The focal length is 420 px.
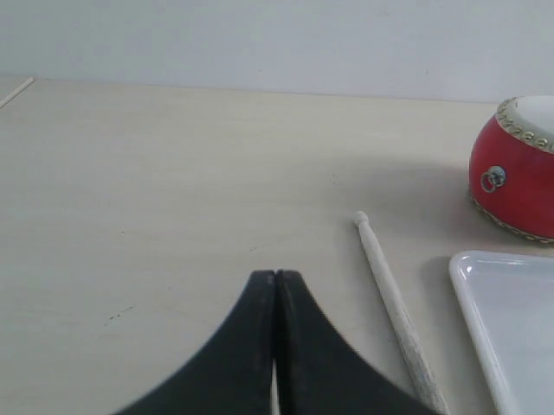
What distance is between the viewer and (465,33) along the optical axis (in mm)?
648

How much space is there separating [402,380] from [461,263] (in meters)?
0.130

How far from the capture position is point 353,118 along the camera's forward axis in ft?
2.076

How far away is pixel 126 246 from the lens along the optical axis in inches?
15.04

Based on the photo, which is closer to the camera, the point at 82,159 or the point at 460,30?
the point at 82,159

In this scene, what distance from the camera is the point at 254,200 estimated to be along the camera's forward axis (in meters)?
0.450

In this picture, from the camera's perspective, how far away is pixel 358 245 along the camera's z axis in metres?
0.399

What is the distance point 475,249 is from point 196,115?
15.70 inches

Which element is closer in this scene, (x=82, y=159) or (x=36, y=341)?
(x=36, y=341)

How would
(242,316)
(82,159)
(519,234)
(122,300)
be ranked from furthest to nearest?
(82,159) > (519,234) > (122,300) > (242,316)

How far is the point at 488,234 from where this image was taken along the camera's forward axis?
42.4 cm

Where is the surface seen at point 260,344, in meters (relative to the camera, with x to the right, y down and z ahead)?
(-0.003, 0.029, 0.080)

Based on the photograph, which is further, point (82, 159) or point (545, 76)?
point (545, 76)

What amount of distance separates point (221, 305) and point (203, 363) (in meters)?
0.271

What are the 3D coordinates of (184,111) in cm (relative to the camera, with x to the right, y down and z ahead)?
(-13.1, -11.0, 61.8)

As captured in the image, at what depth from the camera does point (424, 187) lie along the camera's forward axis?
0.488 m

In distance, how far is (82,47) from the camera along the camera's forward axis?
0.665m

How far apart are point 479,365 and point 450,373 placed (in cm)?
2.4

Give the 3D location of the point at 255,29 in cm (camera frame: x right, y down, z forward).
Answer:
(-3.0, -23.9, 64.7)

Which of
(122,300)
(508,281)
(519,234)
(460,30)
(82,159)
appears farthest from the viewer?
(460,30)

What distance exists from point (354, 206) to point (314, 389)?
1.291ft

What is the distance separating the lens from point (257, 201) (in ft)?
1.472

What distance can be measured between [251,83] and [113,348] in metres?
0.494
